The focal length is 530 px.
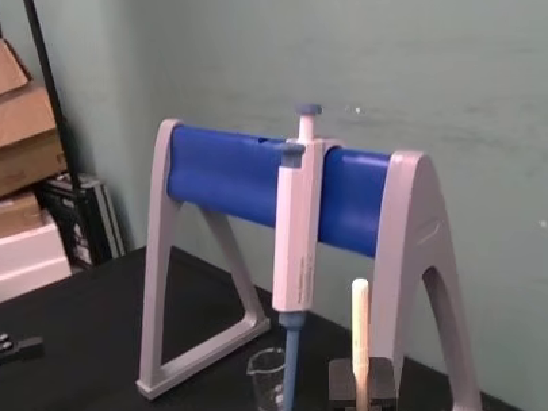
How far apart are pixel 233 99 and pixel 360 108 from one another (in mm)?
360

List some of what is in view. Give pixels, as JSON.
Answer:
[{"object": "thermometer", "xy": [360, 356]}]

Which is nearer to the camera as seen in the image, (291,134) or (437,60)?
(437,60)

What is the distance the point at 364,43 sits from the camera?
0.819 m

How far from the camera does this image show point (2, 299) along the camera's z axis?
1.740 meters

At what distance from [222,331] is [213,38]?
681 millimetres

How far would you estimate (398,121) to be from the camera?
817 millimetres

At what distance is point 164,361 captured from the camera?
0.639 metres

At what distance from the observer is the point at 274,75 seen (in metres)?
1.012

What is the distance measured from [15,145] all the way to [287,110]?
1.141 metres

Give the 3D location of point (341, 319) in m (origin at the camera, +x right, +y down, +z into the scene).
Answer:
(0.141, 0.236, 1.105)

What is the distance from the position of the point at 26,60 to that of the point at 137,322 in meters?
1.738

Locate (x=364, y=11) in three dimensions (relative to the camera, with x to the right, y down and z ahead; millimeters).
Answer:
(139, -299, 798)

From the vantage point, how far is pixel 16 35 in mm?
2108

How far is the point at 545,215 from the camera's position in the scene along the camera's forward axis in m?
0.678

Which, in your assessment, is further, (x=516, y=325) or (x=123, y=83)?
(x=123, y=83)

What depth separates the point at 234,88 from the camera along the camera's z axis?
44.21 inches

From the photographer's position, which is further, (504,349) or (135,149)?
(135,149)
